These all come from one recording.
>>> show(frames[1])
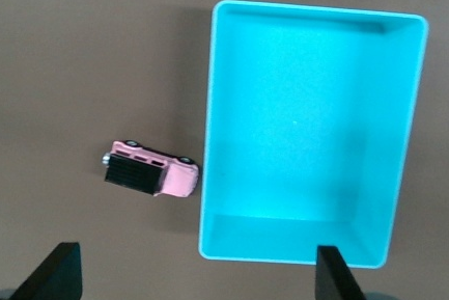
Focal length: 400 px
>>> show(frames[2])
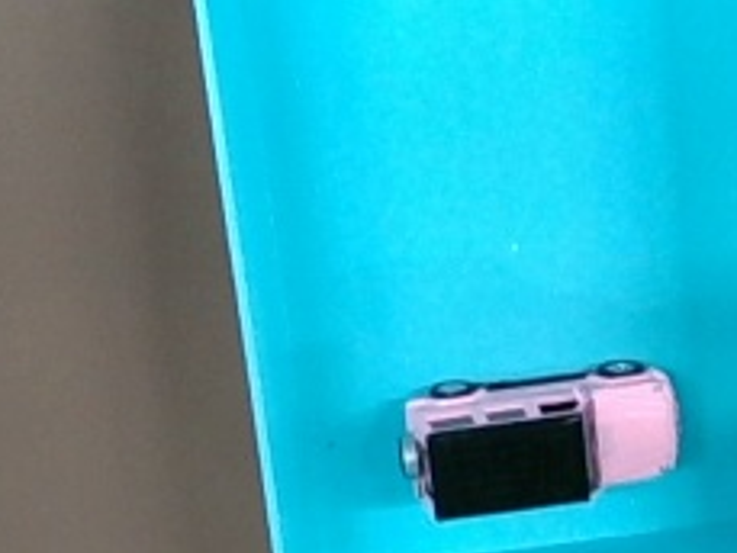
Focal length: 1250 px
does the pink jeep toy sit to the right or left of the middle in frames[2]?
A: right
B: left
A

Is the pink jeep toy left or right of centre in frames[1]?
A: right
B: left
B

